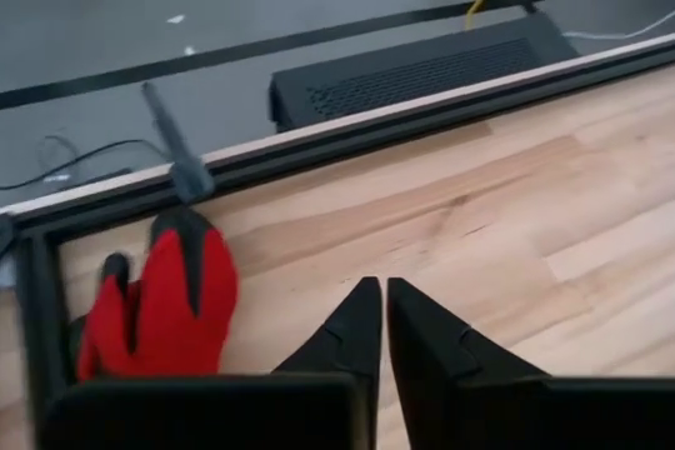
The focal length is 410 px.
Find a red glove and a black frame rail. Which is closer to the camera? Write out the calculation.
Red glove: at (154, 333), depth ≈ 19.8 cm
Black frame rail: at (33, 231), depth ≈ 25.8 cm
Compare the depths: 19.8 < 25.8
Closer to the camera: red glove
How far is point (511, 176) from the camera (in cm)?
34.3
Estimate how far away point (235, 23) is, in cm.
154.5
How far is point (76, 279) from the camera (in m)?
0.267
